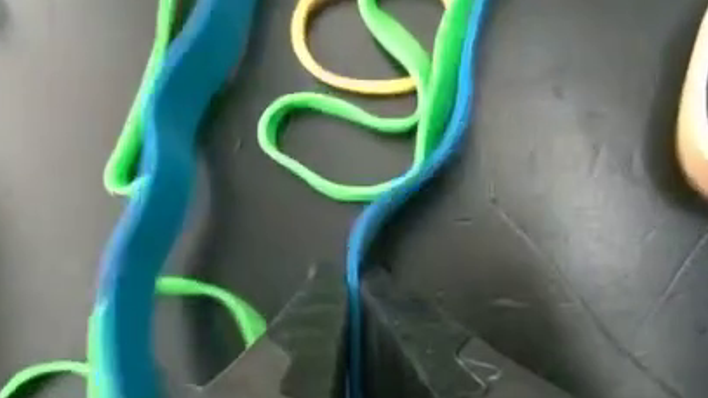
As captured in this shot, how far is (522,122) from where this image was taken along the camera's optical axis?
0.373 ft

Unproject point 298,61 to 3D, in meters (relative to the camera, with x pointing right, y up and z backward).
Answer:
(-0.013, 0.031, -0.126)

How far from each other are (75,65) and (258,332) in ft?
0.28

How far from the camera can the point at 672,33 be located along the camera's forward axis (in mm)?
111

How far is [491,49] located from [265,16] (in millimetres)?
52

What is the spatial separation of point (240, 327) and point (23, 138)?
7.9 cm

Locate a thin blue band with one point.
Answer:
(463,112)

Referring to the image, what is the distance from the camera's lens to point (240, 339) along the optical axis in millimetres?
118

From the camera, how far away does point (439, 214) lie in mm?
114

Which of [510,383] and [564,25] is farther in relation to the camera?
[564,25]

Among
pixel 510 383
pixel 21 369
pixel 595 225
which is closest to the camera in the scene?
pixel 510 383

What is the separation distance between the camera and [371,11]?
0.394ft

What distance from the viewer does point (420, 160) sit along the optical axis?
112 mm

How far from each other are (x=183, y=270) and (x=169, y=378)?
0.02 meters

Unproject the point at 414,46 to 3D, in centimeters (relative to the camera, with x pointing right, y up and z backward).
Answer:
(1.2, 3.2, -11.8)

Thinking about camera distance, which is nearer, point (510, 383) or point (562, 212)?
point (510, 383)

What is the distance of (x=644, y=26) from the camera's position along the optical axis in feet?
0.37

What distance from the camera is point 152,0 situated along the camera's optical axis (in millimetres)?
138
